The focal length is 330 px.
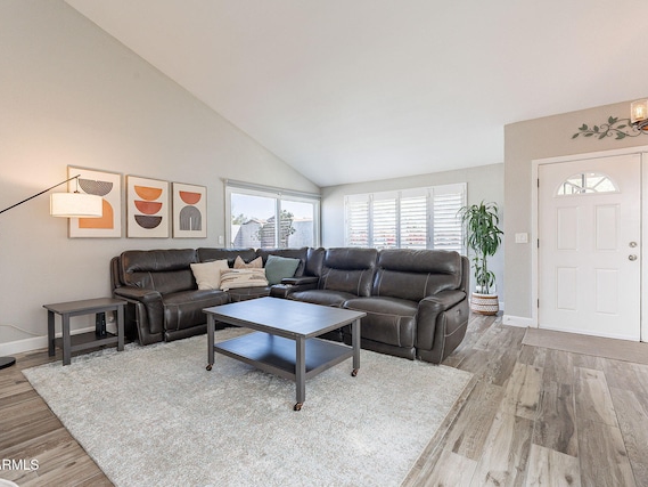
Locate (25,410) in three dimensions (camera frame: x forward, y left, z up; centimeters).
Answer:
(215, 196, -109)

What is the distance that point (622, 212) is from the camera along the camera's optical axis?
3603 millimetres

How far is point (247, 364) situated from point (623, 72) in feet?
14.3

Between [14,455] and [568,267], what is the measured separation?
508 centimetres

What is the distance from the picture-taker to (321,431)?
6.18ft

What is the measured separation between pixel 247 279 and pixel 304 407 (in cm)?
244

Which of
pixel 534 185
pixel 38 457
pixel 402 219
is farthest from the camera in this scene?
pixel 402 219

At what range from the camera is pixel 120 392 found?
2.35m

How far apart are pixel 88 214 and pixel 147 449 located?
2.44 m

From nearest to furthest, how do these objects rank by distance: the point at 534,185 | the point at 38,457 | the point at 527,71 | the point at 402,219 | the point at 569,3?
the point at 38,457, the point at 569,3, the point at 527,71, the point at 534,185, the point at 402,219

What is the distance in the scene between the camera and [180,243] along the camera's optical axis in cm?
469

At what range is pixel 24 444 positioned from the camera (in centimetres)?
178

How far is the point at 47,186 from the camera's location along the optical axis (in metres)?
3.45

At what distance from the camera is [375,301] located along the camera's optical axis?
10.8 feet

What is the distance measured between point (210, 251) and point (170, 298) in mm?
1143

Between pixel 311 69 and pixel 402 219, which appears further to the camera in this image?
pixel 402 219

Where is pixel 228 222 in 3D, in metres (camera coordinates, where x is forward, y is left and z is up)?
(5.27, 1.54, 0.33)

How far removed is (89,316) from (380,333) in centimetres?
331

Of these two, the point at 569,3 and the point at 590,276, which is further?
the point at 590,276

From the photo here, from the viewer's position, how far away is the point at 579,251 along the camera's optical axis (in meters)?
3.84

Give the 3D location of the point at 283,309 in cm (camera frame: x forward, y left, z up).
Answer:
(286, 36, -57)

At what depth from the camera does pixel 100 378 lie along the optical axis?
2.60 meters
